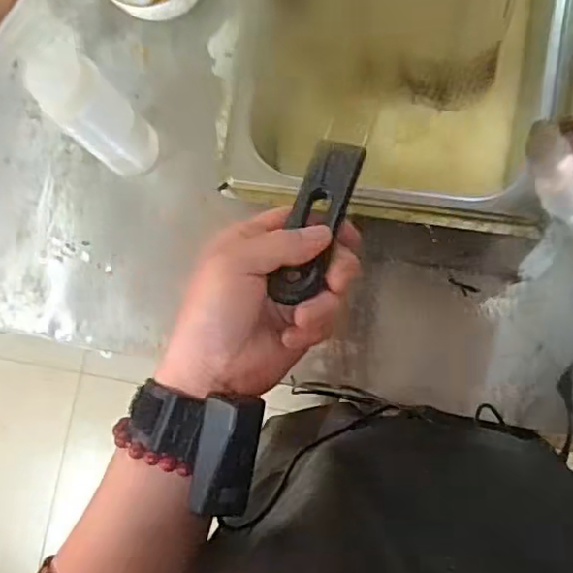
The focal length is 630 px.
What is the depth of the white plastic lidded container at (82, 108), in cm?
63.7
